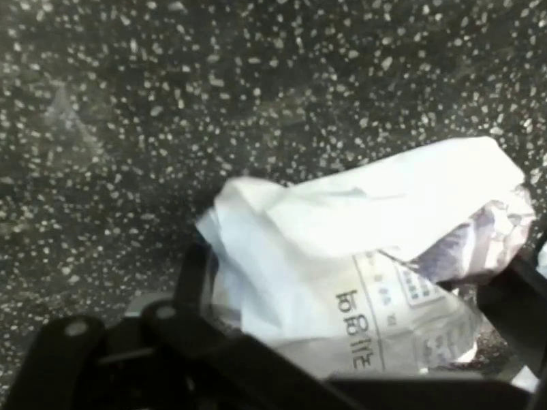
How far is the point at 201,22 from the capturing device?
127mm

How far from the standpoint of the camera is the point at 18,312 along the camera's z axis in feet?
0.58

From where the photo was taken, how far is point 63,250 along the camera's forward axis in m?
0.16

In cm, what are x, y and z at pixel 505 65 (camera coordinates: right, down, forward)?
(6.5, -4.0, 14.3)

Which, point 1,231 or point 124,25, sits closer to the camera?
point 124,25

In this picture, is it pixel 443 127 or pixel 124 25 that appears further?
pixel 443 127

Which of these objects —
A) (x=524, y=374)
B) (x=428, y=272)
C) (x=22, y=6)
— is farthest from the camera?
(x=524, y=374)

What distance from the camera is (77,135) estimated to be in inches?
5.51

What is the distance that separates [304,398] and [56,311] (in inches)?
4.98

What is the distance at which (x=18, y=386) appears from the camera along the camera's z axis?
0.09m

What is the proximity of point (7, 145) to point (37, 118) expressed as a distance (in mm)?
13

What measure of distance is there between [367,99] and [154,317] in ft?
0.28

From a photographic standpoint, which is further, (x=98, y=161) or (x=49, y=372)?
(x=98, y=161)

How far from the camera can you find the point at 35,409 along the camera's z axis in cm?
8.3

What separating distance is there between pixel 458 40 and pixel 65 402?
5.03 inches

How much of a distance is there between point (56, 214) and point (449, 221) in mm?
116

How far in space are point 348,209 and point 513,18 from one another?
0.07 meters

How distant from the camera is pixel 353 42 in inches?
5.29

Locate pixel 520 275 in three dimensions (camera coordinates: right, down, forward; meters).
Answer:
(0.068, 0.019, 0.141)

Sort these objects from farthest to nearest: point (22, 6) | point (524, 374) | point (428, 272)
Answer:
point (524, 374) → point (428, 272) → point (22, 6)

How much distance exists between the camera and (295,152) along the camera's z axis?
0.15 metres

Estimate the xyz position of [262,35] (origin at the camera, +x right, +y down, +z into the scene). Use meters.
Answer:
(-0.003, -0.045, 0.130)

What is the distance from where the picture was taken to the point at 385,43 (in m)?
0.14
